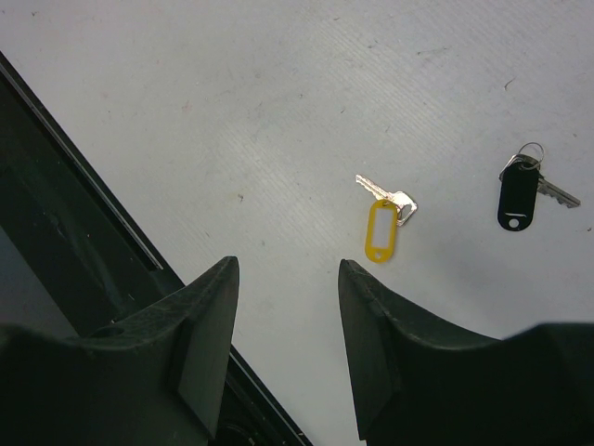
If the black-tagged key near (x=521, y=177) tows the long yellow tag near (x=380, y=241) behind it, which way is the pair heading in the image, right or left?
right
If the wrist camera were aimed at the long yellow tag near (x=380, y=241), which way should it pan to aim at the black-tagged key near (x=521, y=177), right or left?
right
